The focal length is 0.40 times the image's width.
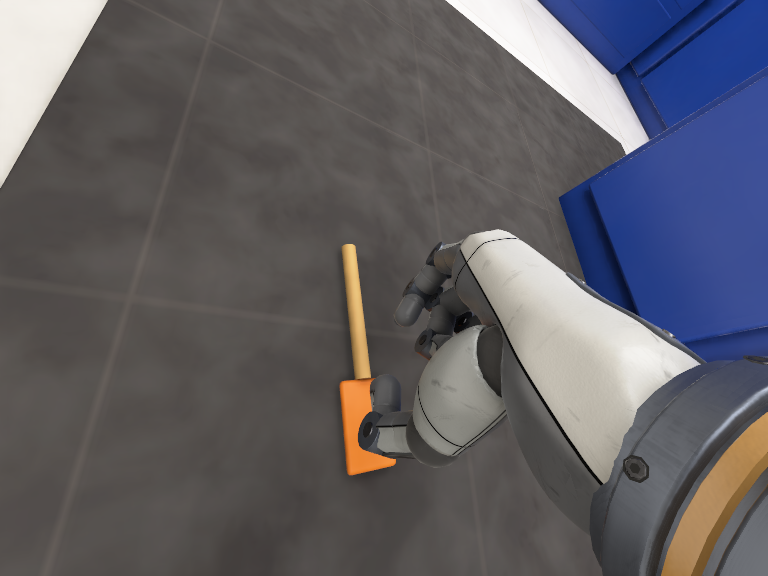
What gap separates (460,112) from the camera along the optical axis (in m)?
0.50

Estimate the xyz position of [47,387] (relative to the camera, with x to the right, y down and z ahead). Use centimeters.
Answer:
(-16.2, 4.8, 15.7)

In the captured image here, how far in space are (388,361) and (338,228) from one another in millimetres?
123

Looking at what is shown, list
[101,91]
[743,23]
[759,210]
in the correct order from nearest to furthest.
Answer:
[101,91]
[759,210]
[743,23]

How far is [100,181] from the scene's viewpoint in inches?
7.97

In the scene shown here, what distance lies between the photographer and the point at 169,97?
0.818 feet

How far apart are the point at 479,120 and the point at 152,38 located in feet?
1.44

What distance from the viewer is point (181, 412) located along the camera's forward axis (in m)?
0.18

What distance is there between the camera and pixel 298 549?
18.5 cm

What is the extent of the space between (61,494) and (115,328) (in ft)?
0.26

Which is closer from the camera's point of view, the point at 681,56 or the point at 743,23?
the point at 743,23

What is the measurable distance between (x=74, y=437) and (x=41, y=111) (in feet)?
0.67

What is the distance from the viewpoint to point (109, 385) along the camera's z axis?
16.9 cm

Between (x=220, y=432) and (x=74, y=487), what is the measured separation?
0.06m

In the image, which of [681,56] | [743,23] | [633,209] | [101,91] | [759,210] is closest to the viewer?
[101,91]

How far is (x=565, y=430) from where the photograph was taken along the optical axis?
67 mm

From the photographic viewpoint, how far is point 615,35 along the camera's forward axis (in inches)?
51.51

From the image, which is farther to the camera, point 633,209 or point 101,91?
point 633,209

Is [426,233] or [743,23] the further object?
[743,23]

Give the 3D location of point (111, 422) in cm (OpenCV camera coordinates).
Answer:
(-13.7, 6.8, 16.4)

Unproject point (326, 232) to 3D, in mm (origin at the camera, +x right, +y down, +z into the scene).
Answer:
(-49, -48, 280)

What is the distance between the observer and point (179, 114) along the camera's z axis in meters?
0.25

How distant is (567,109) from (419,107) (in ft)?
2.00
